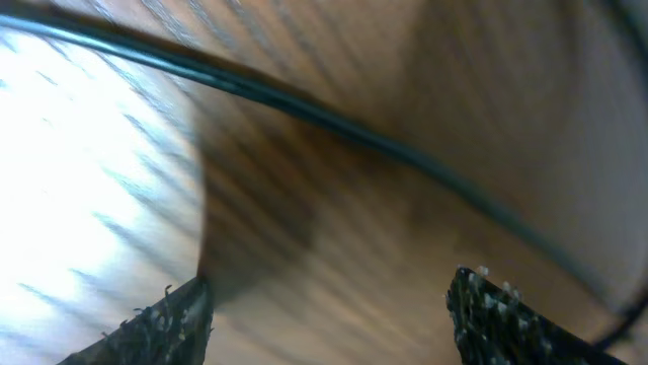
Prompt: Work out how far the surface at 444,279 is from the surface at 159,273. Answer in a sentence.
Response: The straight-line distance between the surface at 444,279 and the surface at 159,273 is 9.3 cm.

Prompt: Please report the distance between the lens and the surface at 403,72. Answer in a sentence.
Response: Measured from the camera, the surface at 403,72 is 7.8 cm away.

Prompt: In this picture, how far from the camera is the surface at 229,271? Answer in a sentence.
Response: Looking through the camera, the surface at 229,271 is about 9.6 cm away.

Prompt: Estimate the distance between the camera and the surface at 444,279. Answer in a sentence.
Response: From the lens, the surface at 444,279 is about 11.6 cm away.

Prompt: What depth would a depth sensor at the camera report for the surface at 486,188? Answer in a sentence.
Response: The surface at 486,188 is at a depth of 9.9 cm.

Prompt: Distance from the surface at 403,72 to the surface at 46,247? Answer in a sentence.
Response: The direct distance between the surface at 46,247 and the surface at 403,72 works out to 9.9 cm.

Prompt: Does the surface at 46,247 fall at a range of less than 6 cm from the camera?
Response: nope

